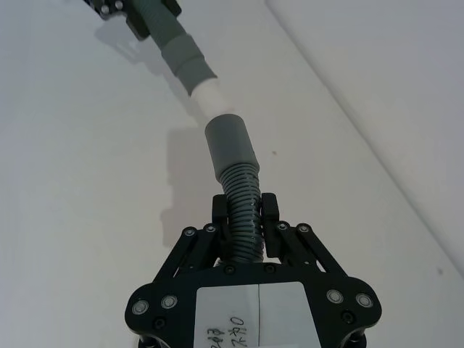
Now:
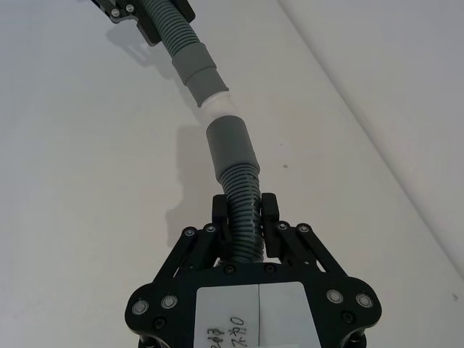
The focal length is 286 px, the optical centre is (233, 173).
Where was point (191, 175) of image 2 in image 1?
[185, 167]
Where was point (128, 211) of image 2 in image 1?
[125, 203]
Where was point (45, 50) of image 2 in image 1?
[35, 50]
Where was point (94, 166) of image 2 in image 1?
[90, 161]
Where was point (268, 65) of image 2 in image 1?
[254, 60]
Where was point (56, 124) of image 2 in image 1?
[50, 122]
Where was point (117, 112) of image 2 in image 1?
[109, 109]
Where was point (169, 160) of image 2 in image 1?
[162, 153]
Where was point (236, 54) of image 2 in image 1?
[222, 49]
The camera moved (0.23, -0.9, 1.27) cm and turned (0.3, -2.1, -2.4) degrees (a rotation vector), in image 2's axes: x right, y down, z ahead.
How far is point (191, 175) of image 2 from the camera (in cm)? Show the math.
Match in image 1: (185, 167)
Lens distortion: small
Corrected for the turn = (185, 167) rotated by (-0.3, 2.1, 2.4) degrees = (196, 167)
Parallax in y = 167 - 175 = -8 px, too small to triangulate
Depth by eye ≈ 27.8 cm
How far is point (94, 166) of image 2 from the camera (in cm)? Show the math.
Match in image 1: (90, 161)
Lens distortion: small
Corrected for the turn = (90, 161) rotated by (-0.3, 2.1, 2.4) degrees = (103, 157)
Parallax in x = 103 - 94 = 9 px, too small to triangulate
Depth by eye ≈ 25.7 cm
